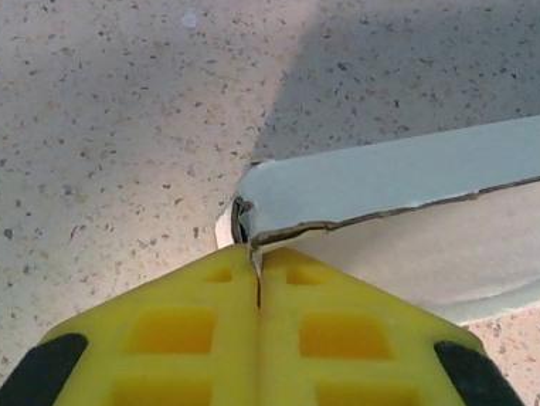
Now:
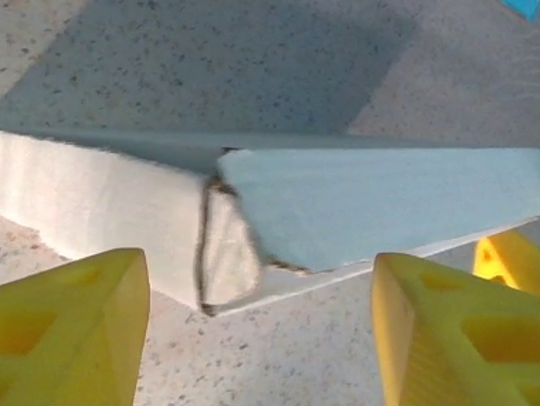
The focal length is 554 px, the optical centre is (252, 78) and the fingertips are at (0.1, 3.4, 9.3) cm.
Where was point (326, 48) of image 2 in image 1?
out of view
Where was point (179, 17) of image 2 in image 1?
[376, 66]
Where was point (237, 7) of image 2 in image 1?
[442, 28]
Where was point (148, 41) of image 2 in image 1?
[351, 101]
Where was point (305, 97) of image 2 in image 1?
out of view
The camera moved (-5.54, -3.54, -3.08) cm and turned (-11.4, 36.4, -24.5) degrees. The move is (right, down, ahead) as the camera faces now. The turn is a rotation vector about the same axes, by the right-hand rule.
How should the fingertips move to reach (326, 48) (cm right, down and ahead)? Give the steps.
In image 1: out of view, so can't triangulate
Estimated depth ≈ 34.8 cm
Right of the camera = (x - centre x) · depth / focal length = (326 - 252) · 34.8 / 554 = 4.6 cm
Down from the camera = (y - centre y) · depth / focal length = (48 - 78) · 34.8 / 554 = -1.9 cm
Offset = (right, down, depth) - fingertips = (4.6, -1.9, 34.8) - (0.1, 3.4, 9.3) = (4.5, -5.3, 25.5) cm
Would the fingertips close on that exact spot? no
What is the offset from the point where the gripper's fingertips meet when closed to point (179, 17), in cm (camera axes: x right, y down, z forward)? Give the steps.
In image 1: (376, 66)
Lens distortion: small
With the camera's turn undone = (376, 66) rotated by (11.4, -36.4, 24.5) degrees = (37, -74)
Shift in x = 37 - 179 = -142 px
Pixels from centre = 37 - 252 = -215 px
Depth = (focal length · move right - pixels from centre · move ahead) / shift = (554 · (-5.54) - (-215) · (-3.08)) / (-142) = (-3069.16 - 662.2) / (-142) = -3731.36 / (-142) = 26.3 cm
Right of the camera = (x - centre x) · depth / focal length = (179 - 252) · 26.3 / 554 = -3.5 cm
Down from the camera = (y - centre y) · depth / focal length = (17 - 78) · 26.3 / 554 = -2.9 cm
Offset = (right, down, depth) - fingertips = (-3.5, -2.9, 26.3) - (0.1, 3.4, 9.3) = (-3.6, -6.3, 17.0) cm
Would the fingertips close on that exact spot? no
